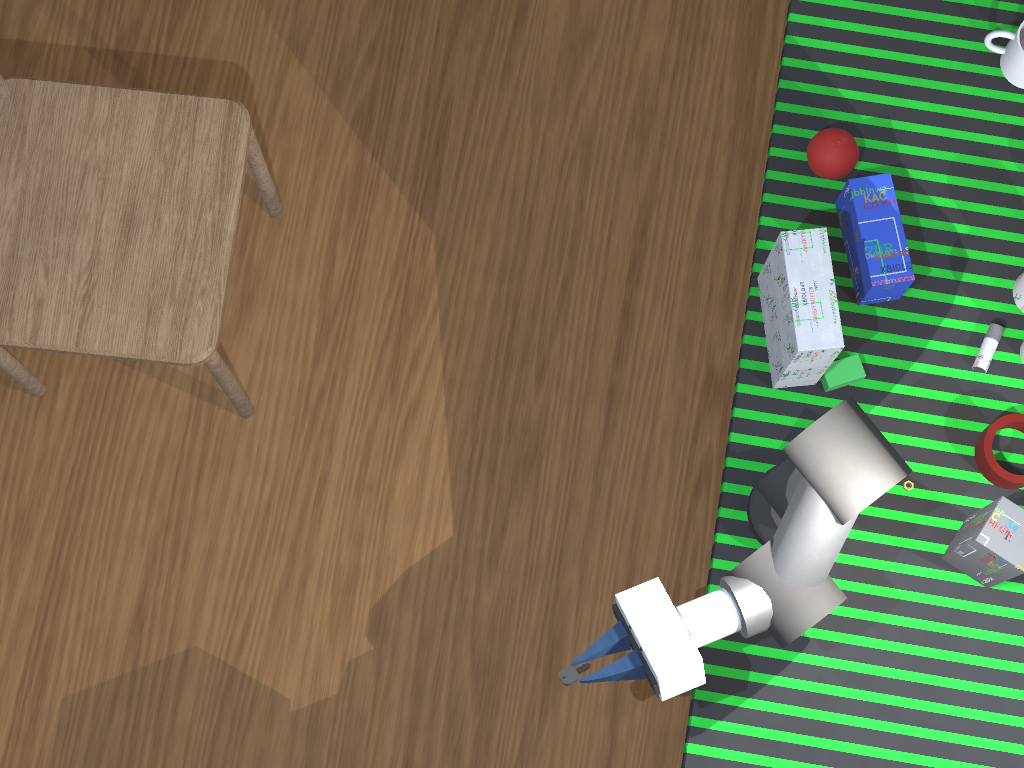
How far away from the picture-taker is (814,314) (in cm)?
219.7

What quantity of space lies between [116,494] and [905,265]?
1455 mm

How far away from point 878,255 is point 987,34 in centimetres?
40.2

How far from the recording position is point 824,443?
6.230 ft

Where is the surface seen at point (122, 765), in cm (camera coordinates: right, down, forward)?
(-66.6, 65.3, 287.8)

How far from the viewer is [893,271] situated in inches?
91.72

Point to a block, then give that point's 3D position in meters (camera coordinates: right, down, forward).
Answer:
(843, 373), at (0.466, -0.015, 2.367)

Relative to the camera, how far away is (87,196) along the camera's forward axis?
8.640 feet

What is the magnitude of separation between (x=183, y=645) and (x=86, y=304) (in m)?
0.67

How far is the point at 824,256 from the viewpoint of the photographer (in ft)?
7.27

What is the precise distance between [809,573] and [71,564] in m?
1.49

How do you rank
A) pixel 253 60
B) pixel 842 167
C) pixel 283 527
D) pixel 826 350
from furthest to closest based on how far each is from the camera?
pixel 253 60, pixel 283 527, pixel 842 167, pixel 826 350

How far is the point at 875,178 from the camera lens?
236.2 centimetres

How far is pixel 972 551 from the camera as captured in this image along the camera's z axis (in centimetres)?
221.7

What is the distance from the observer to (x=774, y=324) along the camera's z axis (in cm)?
233.2

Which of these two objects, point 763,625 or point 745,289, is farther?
point 745,289

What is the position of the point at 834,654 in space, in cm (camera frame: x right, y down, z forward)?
(44.2, 37.0, 230.4)

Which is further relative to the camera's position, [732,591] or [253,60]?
[253,60]

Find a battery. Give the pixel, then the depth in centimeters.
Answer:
(988, 348), 238.5 centimeters
